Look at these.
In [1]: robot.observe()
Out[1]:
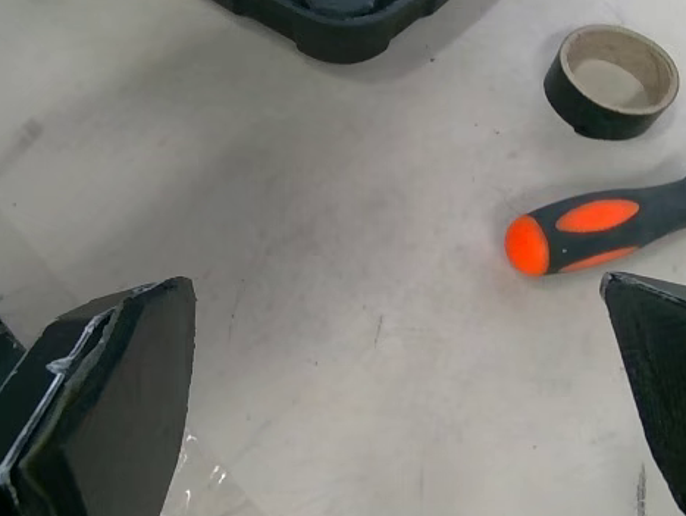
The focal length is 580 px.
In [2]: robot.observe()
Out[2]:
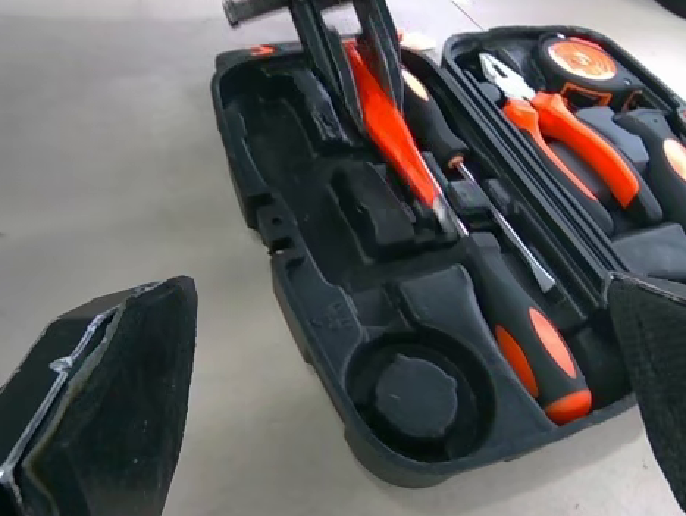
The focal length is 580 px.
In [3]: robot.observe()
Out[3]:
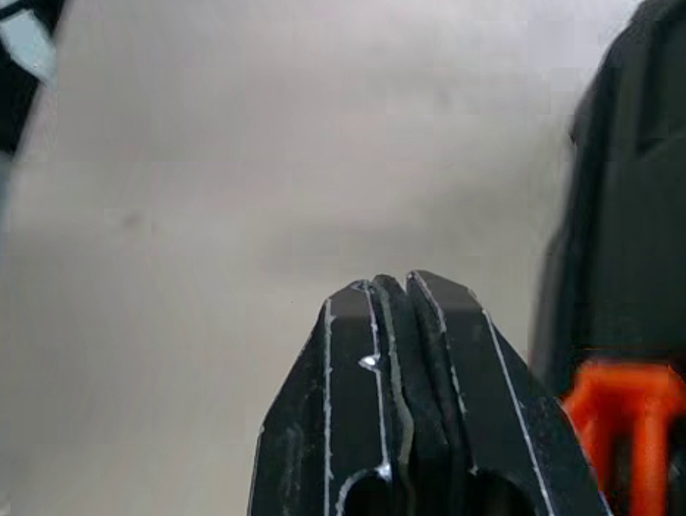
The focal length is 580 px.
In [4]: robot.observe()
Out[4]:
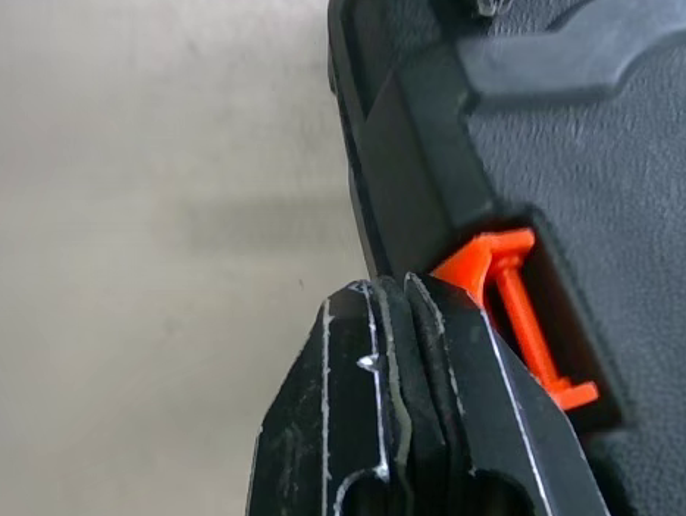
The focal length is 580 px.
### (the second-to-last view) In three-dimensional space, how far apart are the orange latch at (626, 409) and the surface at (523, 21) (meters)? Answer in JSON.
{"answer_m": 0.132}

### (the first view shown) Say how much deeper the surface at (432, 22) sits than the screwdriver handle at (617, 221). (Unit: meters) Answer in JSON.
{"answer_m": 0.054}

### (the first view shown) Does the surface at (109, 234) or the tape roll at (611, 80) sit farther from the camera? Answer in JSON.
{"answer": "tape roll at (611, 80)"}

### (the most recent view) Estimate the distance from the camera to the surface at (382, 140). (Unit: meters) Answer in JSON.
{"answer_m": 0.126}

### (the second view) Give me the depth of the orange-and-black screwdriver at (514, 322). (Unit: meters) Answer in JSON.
{"answer_m": 0.248}

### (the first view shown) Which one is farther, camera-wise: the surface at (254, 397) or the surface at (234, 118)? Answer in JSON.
{"answer": "surface at (234, 118)"}

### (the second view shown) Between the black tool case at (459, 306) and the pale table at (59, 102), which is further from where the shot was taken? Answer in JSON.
{"answer": "pale table"}

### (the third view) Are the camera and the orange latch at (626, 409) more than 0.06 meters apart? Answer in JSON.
{"answer": true}

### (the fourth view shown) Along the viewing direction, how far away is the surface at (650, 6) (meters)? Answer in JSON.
{"answer_m": 0.122}

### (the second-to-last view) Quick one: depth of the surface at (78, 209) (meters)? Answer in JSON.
{"answer_m": 0.149}

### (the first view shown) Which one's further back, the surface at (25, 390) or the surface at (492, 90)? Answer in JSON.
{"answer": "surface at (492, 90)"}

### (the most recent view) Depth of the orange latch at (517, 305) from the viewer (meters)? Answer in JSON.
{"answer_m": 0.100}

